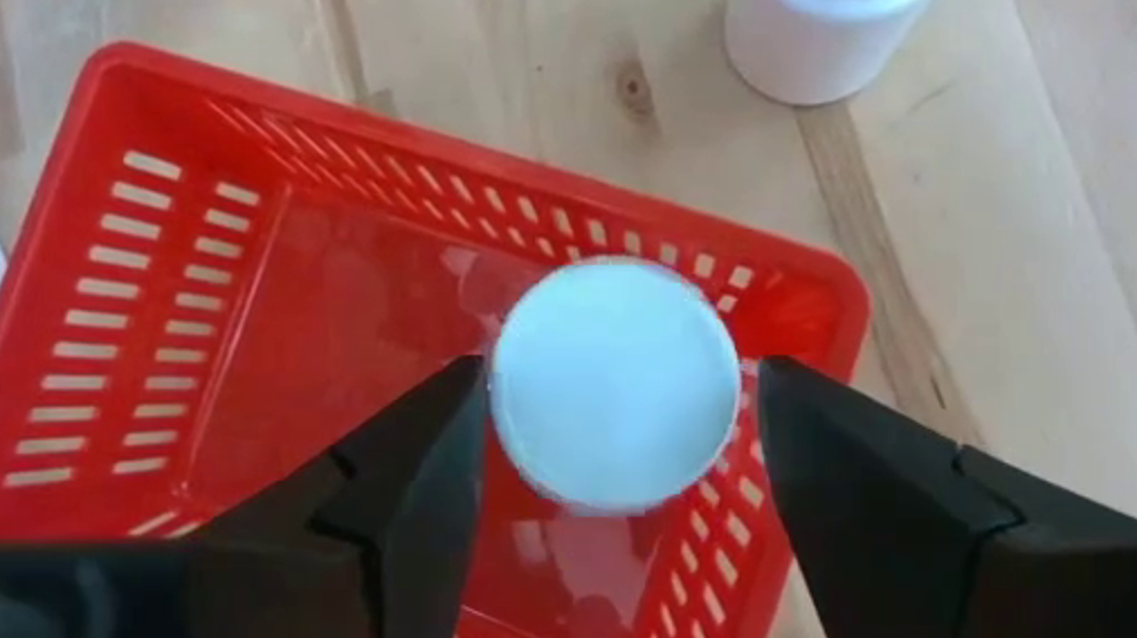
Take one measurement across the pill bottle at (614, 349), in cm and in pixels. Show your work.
Real span ~ 3.5 cm
Edge pixels: (614, 259), (614, 513)
Span in pixels = 513 - 259 = 254 px
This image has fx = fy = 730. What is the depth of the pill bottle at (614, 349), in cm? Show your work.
Distance = focal length * real span / span in pixels = 730 * 3.5 / 254 = 10.1 cm
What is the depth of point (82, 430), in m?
0.159
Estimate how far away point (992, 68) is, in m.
0.171
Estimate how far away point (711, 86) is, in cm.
18.1
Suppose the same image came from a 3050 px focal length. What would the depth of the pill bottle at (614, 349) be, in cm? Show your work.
Distance = focal length * real span / span in pixels = 3050 * 3.5 / 254 = 42.0 cm
